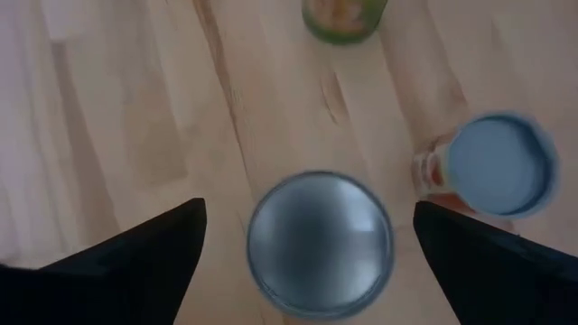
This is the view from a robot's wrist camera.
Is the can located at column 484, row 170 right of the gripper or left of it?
right
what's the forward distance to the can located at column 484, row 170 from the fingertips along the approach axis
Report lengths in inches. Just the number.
2.7
